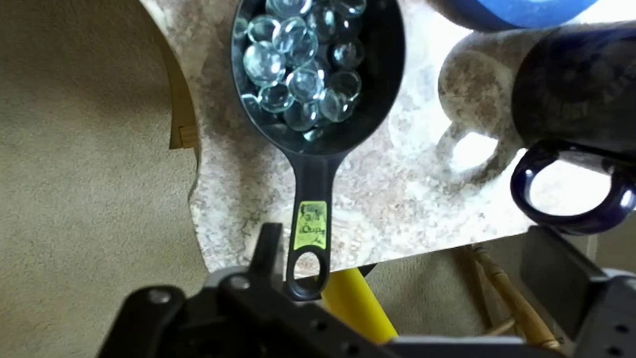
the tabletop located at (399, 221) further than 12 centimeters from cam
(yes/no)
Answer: Yes.
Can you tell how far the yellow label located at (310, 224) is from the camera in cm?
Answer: 22.5
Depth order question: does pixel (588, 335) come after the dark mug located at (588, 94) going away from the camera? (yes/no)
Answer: No.
